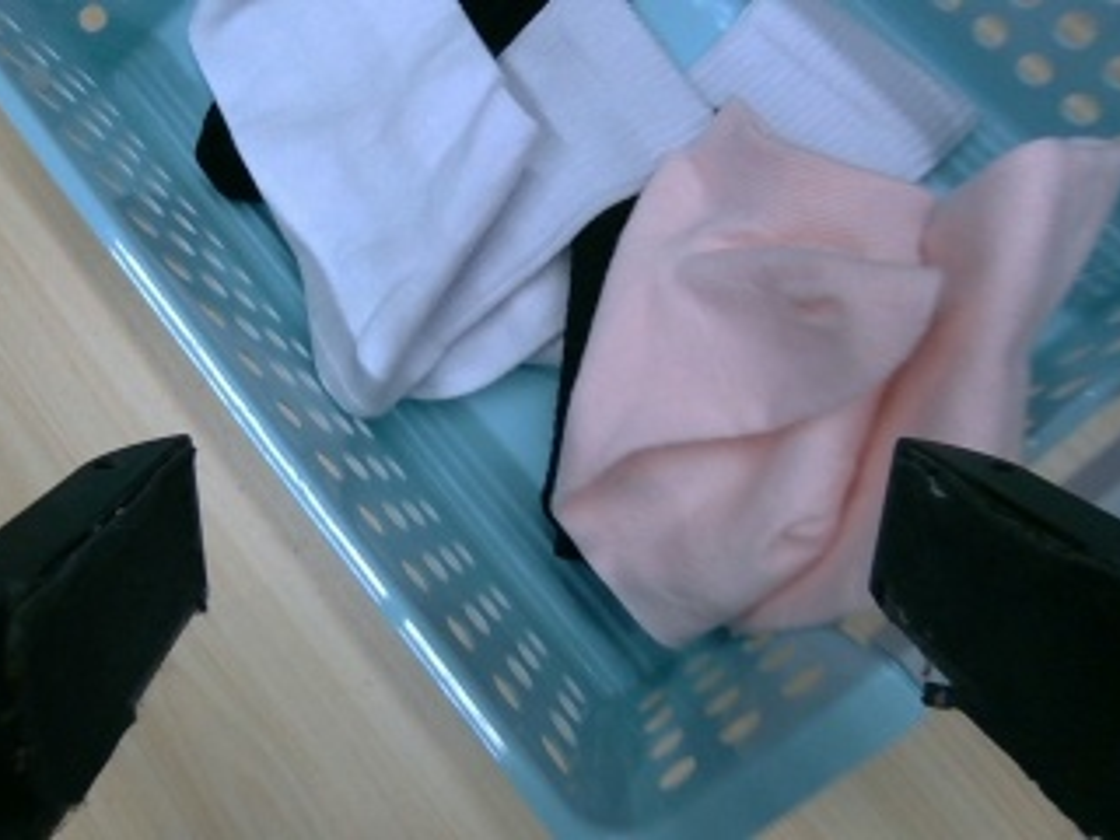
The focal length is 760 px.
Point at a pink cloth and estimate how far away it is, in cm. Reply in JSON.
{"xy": [831, 302], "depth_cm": 16.6}
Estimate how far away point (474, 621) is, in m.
0.17
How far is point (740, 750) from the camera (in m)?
0.14
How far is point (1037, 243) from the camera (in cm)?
15.1
